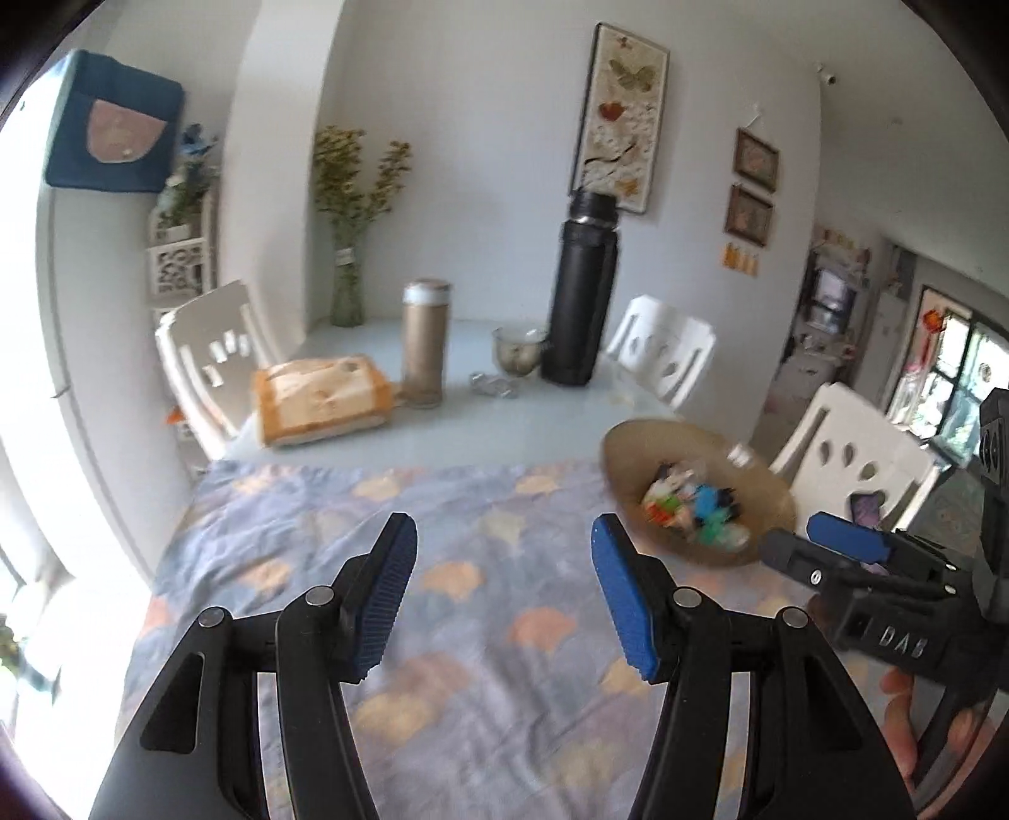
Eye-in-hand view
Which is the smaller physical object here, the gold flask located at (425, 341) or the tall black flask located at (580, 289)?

gold flask

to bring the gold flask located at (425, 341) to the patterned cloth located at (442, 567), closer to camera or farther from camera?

closer

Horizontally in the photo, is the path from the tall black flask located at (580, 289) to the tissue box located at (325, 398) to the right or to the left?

left

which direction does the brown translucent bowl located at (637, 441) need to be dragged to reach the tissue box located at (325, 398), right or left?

left

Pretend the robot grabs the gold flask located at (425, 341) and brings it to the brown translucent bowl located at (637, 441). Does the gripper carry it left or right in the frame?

right

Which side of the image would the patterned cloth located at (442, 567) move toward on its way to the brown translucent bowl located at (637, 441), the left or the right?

right

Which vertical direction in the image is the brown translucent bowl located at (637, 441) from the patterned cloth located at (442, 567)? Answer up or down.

up

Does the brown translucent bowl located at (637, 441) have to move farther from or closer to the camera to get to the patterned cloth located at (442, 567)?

closer

